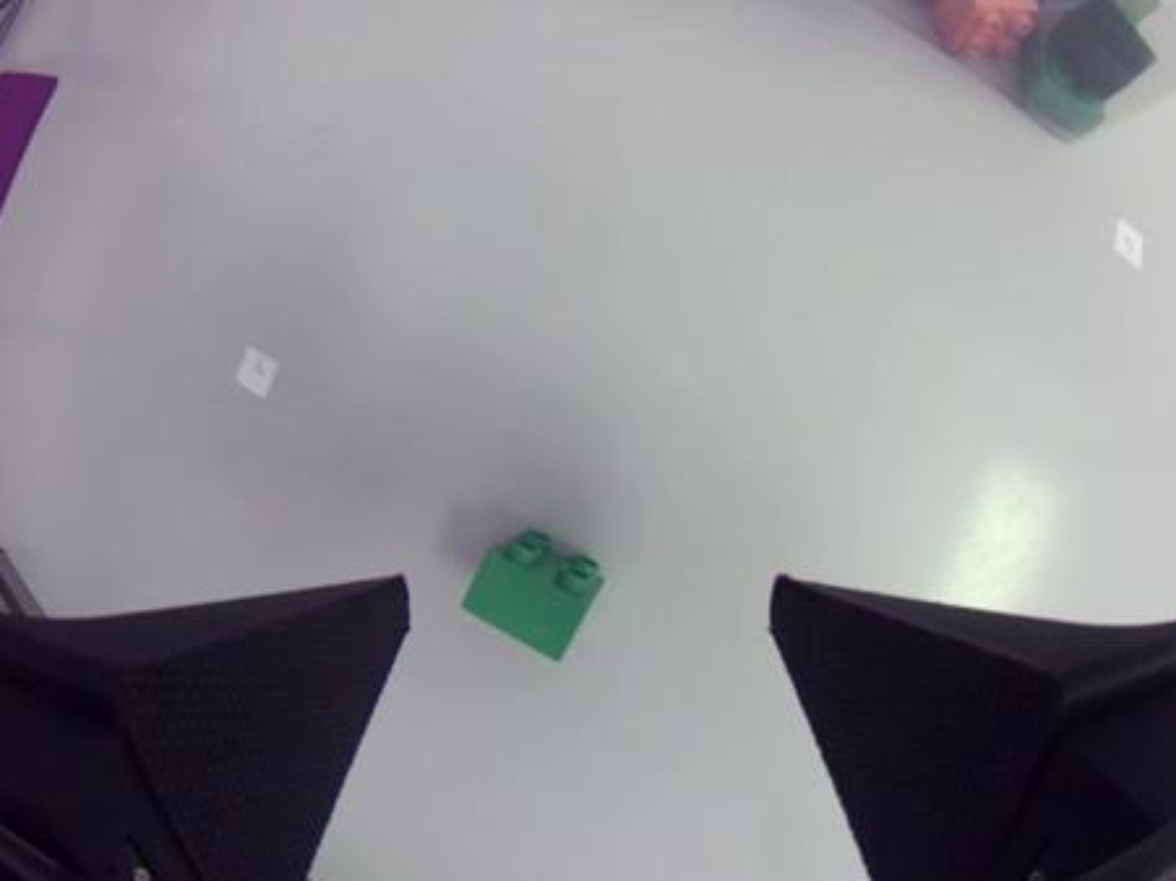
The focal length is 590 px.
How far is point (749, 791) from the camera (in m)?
0.176
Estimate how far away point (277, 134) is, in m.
0.203
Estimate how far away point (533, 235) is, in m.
0.186
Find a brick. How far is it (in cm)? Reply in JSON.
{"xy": [535, 592], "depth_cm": 15.4}
